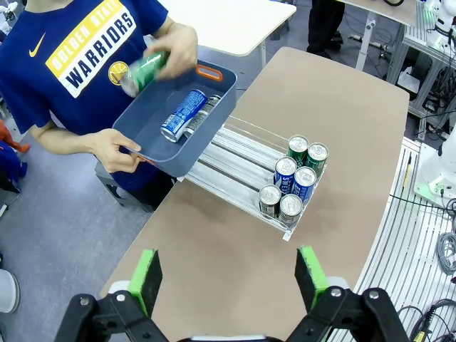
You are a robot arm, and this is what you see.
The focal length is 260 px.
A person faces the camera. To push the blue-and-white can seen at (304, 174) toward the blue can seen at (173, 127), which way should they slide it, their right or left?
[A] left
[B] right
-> B
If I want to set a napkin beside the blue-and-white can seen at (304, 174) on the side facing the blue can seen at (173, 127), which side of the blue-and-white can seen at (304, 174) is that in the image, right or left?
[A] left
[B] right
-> A
